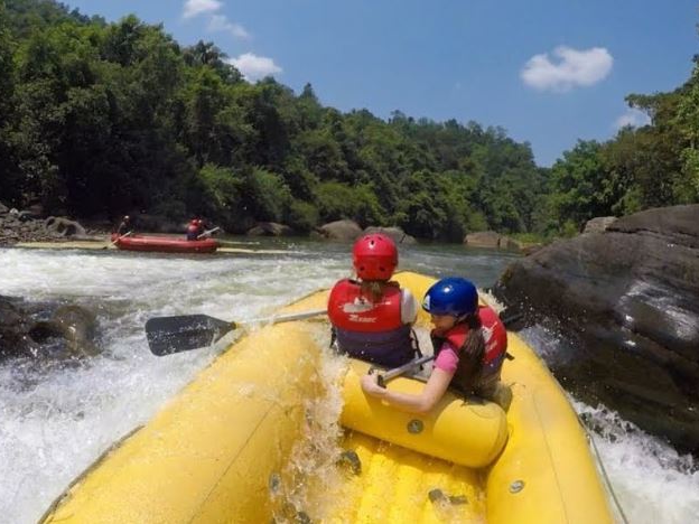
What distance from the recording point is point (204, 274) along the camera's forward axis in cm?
1187

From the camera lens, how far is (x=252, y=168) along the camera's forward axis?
118 feet

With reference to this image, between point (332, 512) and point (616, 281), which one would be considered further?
point (616, 281)

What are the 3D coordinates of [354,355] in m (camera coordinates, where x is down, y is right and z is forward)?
(0.50, 0.03, 3.69)

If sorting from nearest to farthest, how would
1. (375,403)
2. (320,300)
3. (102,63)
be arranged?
(375,403) → (320,300) → (102,63)

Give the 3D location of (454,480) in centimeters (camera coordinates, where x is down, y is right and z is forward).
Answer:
(101, 48, 322)

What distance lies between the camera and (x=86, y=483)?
92.6 inches

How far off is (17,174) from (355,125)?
4689cm

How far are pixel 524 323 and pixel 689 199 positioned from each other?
1074cm

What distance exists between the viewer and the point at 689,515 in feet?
15.0

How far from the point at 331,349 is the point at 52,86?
23340 millimetres

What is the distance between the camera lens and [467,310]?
10.8ft

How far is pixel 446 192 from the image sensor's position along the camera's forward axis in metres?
64.1

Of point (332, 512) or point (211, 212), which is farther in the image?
point (211, 212)

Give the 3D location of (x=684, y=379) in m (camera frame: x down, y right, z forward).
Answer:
(1.01, 2.90, 6.09)

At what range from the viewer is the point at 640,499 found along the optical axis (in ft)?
15.2

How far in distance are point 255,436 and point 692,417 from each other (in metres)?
4.43

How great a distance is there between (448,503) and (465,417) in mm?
384

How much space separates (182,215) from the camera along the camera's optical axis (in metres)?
27.9

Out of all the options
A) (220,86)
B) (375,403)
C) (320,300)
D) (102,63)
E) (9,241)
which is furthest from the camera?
(220,86)

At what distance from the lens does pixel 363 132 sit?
211 ft

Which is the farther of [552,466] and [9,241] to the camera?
[9,241]

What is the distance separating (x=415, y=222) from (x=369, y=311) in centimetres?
5144
